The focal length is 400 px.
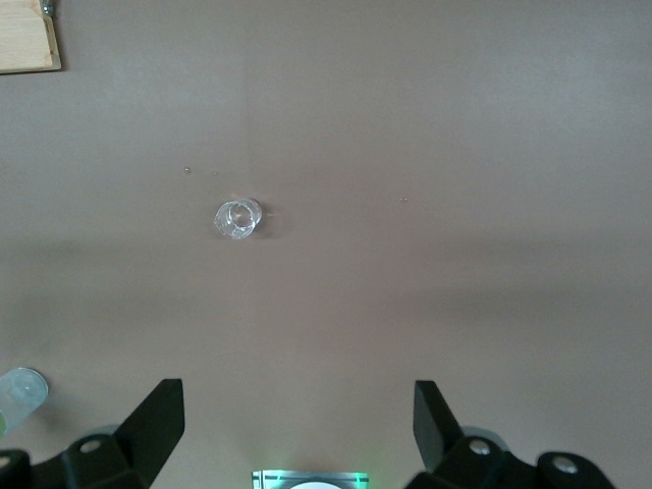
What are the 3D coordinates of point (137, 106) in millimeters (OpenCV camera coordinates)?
(-255, -186, 521)

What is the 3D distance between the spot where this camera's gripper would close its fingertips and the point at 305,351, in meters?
0.45

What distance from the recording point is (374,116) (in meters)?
0.52

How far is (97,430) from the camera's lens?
652mm

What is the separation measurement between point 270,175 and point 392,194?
16.9 centimetres

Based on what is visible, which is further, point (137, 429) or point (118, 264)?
point (118, 264)

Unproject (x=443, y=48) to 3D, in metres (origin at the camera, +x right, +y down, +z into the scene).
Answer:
(0.145, -0.249, 0.493)

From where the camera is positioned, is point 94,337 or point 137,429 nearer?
point 137,429

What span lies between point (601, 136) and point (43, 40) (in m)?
0.72

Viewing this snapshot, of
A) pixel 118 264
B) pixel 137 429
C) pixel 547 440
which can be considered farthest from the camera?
pixel 547 440

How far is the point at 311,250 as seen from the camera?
564 millimetres

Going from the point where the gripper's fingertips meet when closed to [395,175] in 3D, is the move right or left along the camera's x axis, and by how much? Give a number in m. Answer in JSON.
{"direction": "right", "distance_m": 0.102}

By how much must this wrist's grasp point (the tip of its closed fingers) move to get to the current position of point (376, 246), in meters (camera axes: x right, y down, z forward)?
(0.078, -0.060, 0.395)

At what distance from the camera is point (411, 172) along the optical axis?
53.2 centimetres

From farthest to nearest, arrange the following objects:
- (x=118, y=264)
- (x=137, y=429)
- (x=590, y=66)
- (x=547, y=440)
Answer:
(x=547, y=440) > (x=118, y=264) > (x=590, y=66) > (x=137, y=429)

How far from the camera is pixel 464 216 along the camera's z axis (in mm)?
545

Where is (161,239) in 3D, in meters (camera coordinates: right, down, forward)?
(-0.241, -0.009, 0.566)

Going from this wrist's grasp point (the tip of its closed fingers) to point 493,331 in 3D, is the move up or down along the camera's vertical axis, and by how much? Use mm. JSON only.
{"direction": "down", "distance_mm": 68}

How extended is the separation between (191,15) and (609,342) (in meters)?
0.74

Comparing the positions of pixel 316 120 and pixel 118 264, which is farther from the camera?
pixel 118 264

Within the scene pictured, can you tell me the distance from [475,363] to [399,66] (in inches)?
17.38

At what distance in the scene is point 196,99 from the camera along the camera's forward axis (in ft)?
1.70

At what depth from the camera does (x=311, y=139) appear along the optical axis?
52.5 centimetres

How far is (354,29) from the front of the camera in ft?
1.61

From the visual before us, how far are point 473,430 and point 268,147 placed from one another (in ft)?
1.78

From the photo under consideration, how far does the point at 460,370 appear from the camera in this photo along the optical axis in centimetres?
60.6

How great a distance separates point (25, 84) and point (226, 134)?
27.2cm
